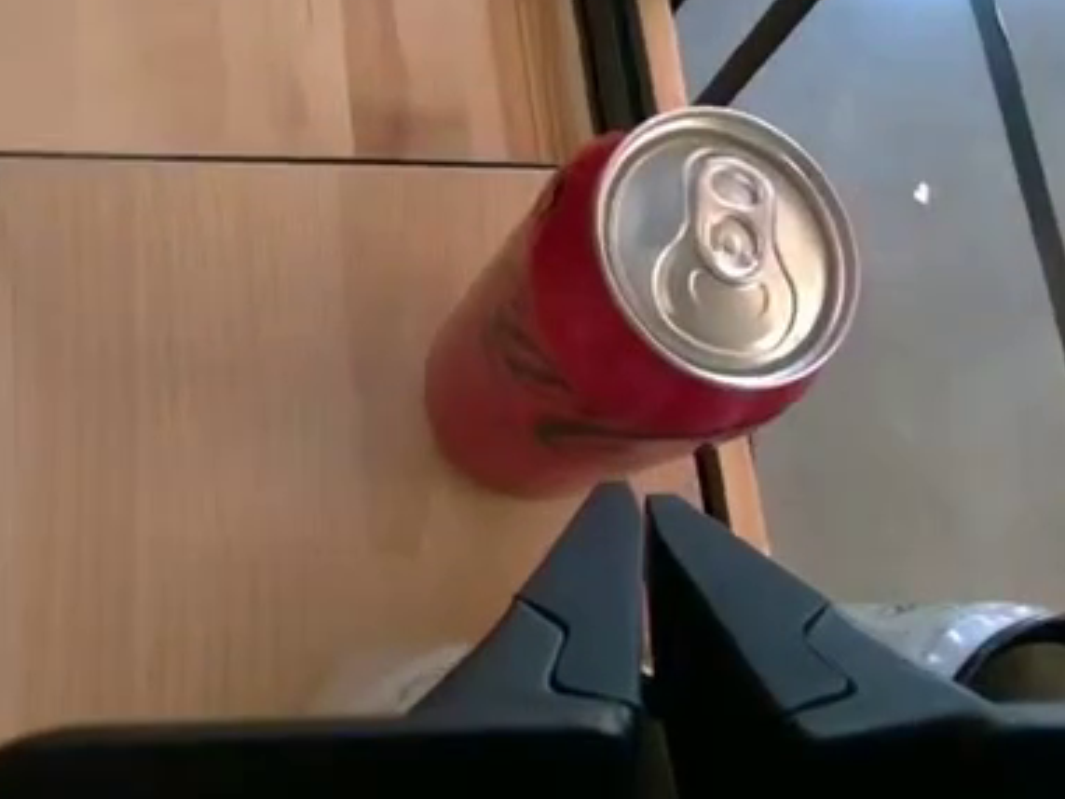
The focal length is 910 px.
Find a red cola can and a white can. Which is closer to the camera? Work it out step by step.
Red cola can: at (647, 328), depth ≈ 15.4 cm
White can: at (1024, 652), depth ≈ 12.5 cm
Comparison: 12.5 < 15.4
Answer: white can
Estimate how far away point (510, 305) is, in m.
0.182
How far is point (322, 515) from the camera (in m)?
0.248
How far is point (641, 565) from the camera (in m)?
0.082
